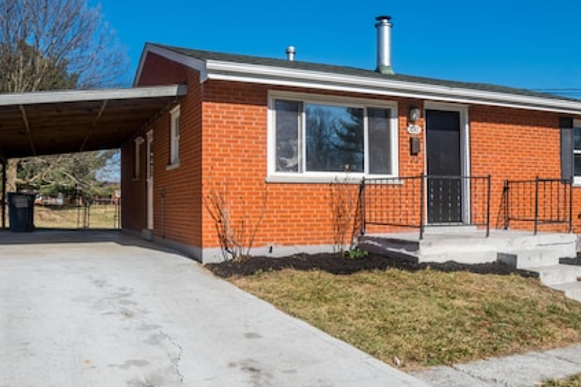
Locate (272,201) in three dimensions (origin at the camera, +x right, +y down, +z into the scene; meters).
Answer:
(-0.26, 0.11, 8.89)

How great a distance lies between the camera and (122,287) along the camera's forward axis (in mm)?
7066

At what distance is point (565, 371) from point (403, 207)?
17.2ft

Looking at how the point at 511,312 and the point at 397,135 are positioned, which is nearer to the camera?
the point at 511,312

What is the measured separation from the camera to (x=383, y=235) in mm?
9471

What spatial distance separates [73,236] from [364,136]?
762 centimetres

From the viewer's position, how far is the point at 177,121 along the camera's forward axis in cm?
1036

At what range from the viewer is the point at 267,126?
8.83m

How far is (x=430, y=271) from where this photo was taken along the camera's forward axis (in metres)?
7.76

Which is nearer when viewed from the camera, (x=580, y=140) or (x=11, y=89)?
(x=580, y=140)

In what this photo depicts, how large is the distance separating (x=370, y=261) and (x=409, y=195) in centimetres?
200

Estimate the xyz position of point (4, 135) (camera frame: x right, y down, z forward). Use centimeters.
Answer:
(-595, -123, 1283)

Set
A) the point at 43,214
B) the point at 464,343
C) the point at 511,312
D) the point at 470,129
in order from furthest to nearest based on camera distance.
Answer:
the point at 43,214, the point at 470,129, the point at 511,312, the point at 464,343

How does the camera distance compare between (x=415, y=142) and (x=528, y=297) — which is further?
(x=415, y=142)

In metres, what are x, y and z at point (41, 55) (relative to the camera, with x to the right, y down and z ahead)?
(-9.69, -5.40, 23.78)

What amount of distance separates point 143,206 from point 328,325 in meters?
8.86

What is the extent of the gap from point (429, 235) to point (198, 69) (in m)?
4.17

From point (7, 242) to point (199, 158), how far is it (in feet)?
18.6

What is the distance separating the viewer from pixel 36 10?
2354 centimetres

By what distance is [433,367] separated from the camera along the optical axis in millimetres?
4830

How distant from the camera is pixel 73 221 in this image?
1133 inches

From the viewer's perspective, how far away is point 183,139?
9770mm

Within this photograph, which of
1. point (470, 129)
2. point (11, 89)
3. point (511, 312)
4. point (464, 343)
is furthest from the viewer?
point (11, 89)
